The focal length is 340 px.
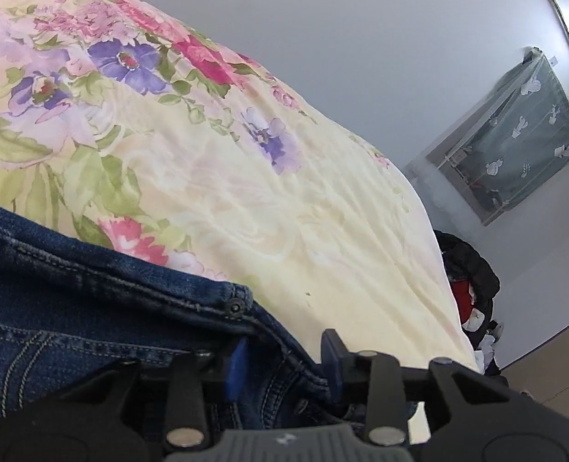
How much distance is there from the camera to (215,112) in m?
0.349

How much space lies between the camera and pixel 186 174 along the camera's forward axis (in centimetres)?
24.3

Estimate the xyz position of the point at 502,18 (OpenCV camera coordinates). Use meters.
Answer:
(1.150, -1.172, 1.306)

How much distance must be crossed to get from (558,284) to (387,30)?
7.771 feet

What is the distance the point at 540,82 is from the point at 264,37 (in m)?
1.603

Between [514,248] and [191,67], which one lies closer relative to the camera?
[191,67]

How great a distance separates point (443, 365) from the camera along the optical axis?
84 millimetres

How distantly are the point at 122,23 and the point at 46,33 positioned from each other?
0.124m

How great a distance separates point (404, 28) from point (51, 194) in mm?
1715

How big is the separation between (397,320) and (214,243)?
8.02 inches

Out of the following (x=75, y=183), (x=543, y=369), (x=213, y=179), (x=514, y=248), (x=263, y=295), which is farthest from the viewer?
(x=514, y=248)

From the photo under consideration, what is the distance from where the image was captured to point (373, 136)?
1773mm

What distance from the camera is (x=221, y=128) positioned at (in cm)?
33.3

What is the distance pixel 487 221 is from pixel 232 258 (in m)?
2.433

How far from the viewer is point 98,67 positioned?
0.263 m

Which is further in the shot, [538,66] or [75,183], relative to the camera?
[538,66]

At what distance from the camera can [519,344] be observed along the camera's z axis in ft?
7.283

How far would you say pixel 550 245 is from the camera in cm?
228.4

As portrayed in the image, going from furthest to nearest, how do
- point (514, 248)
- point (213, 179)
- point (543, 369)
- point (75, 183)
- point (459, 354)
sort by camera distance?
point (514, 248), point (543, 369), point (459, 354), point (213, 179), point (75, 183)

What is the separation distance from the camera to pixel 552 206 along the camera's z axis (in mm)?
2041

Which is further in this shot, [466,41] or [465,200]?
[465,200]

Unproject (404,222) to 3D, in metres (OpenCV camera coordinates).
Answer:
(0.175, -0.014, 0.486)

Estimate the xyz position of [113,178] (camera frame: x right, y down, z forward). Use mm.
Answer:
(-104, -34, 192)
